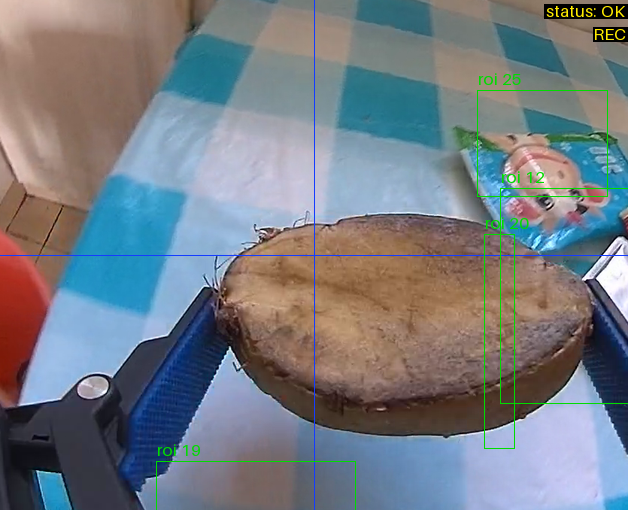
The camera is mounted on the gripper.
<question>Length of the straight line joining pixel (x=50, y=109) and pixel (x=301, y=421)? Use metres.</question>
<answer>Roughly 0.604m.</answer>
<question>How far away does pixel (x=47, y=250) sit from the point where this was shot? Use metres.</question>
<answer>Roughly 0.748m.</answer>
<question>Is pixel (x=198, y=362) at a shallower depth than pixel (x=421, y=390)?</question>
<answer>No.</answer>
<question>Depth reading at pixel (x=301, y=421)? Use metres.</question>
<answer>Roughly 0.145m.</answer>
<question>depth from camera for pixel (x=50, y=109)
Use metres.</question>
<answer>Roughly 0.555m.</answer>
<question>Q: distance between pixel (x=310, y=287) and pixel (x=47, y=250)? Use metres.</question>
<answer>Roughly 0.806m.</answer>
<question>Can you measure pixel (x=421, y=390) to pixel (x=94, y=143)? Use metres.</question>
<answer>Roughly 0.643m.</answer>
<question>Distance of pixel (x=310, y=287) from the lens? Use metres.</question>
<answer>Roughly 0.108m.</answer>
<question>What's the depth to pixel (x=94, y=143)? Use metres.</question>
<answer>Roughly 0.600m.</answer>
